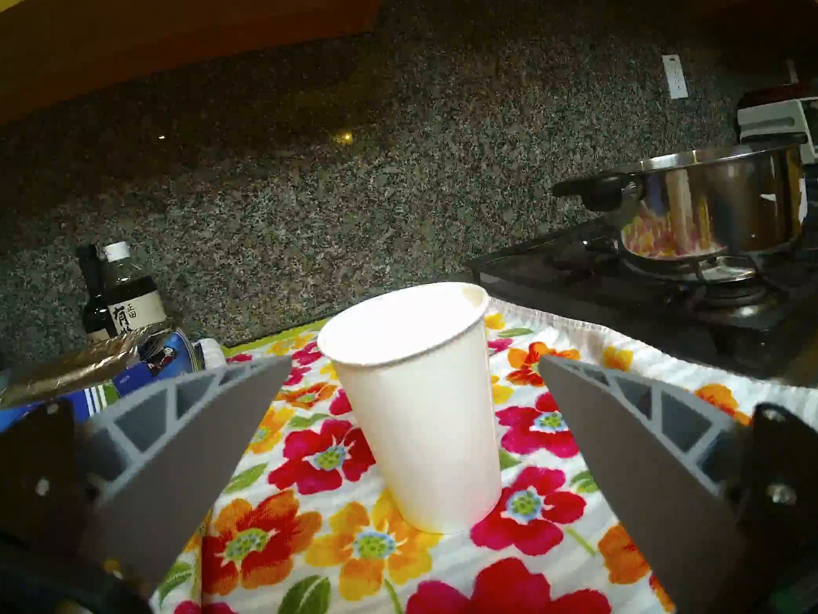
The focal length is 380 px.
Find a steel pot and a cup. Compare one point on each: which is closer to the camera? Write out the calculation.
Steel pot: pixel (714, 206), depth ≈ 27.6 cm
Cup: pixel (417, 411), depth ≈ 15.1 cm
Depths: 15.1 < 27.6
Answer: cup
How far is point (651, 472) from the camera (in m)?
0.064
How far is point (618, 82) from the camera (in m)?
0.805
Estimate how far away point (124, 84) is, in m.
0.522
